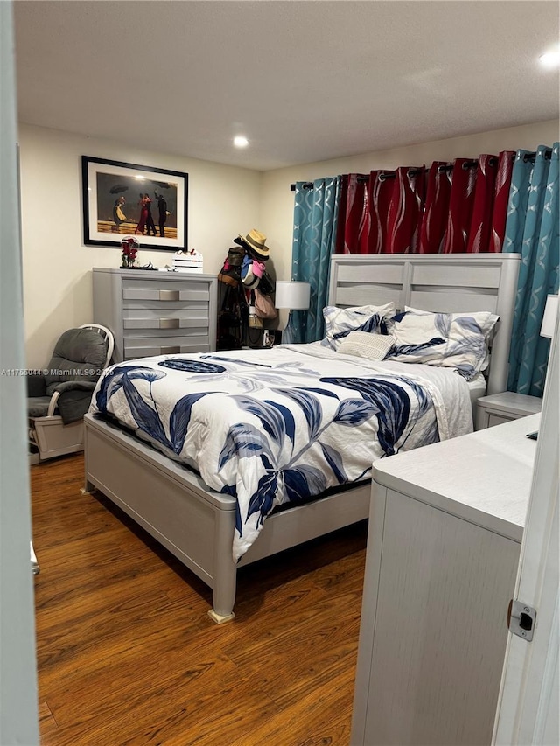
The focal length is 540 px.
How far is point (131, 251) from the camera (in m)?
4.391
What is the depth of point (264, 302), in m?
5.203
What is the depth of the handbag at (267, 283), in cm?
523.8
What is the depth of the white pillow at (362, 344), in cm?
371.3
